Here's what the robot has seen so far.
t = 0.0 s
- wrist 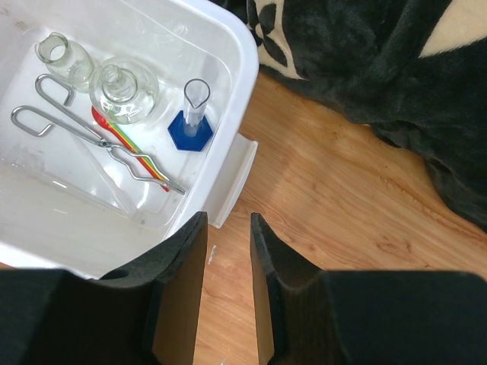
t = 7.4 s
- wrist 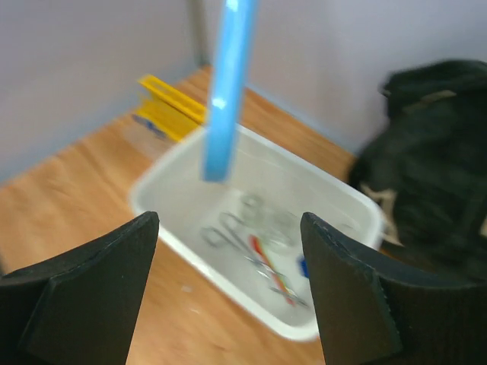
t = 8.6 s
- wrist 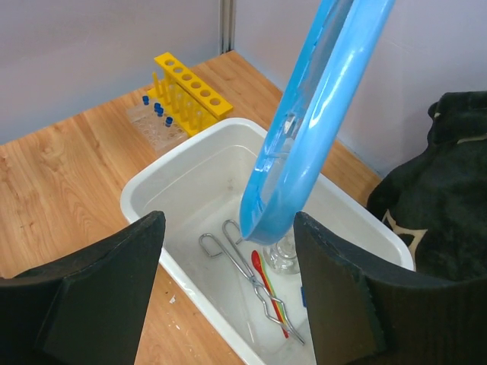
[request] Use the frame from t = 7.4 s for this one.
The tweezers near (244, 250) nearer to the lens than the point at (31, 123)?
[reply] Yes.
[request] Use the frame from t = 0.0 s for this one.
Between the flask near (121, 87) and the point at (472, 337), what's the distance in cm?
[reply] It's about 34.1 cm.
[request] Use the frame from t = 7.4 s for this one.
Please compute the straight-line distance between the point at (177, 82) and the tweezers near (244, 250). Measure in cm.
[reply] Close to 54.5 cm.
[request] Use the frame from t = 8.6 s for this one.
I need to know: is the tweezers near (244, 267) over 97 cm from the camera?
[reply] No.
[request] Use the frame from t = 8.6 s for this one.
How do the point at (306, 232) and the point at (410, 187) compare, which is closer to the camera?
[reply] Going with the point at (306, 232).
